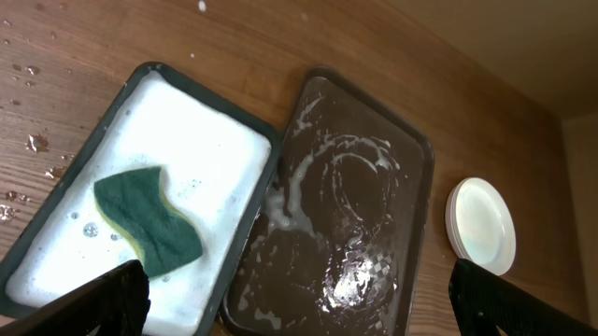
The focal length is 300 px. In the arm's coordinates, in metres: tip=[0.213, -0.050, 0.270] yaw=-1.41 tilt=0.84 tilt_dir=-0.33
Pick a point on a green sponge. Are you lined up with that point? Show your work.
Green sponge: at (149, 219)
Going straight down, the gripper lands at: (185, 255)
Error right in the image: about -0.037 m
Error up in the image: about 0.034 m
Image right, in the arm's axes = (cos(yaw), sin(yaw)) = (cos(-1.41), sin(-1.41)) = (0.160, -0.987)
Image up, in the arm's axes = (-sin(yaw), cos(yaw)) = (0.987, 0.160)
Move = error right * image right + error up * image up = -0.037 * (0.160, -0.987) + 0.034 * (0.987, 0.160) = (0.028, 0.042) m
Goal = tip + move = (0.213, -0.050) + (0.028, 0.042) = (0.241, -0.008) m
Length of the move = sqrt(0.028^2 + 0.042^2) = 0.050 m
Lined up (within 0.02 m)? 0.050 >= 0.02, so no
